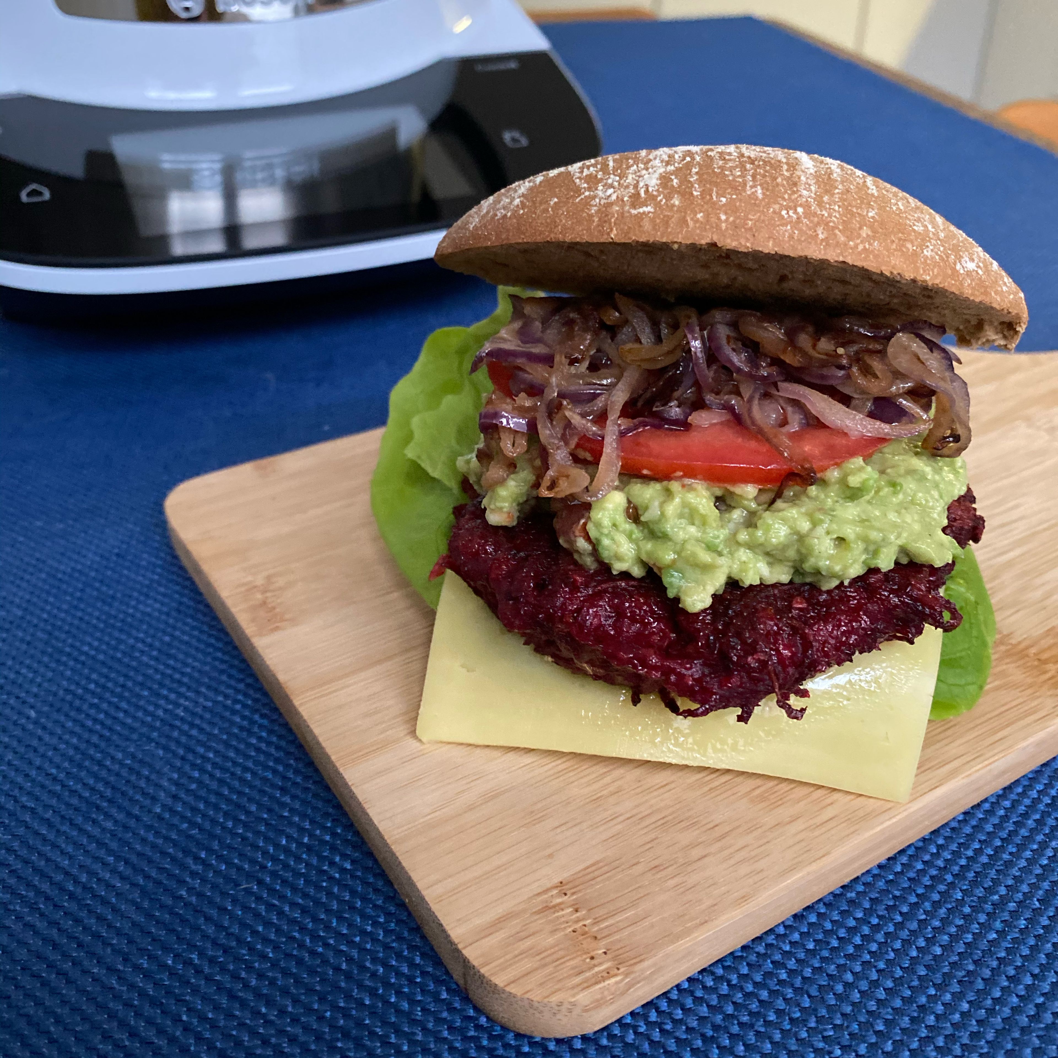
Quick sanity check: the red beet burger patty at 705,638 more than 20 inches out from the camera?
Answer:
no
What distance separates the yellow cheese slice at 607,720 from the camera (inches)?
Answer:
Estimated at 11.2 inches.
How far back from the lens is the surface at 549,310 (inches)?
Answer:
It's 11.9 inches away.
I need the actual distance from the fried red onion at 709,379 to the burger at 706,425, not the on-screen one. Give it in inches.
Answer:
Roughly 0.4 inches in a straight line.
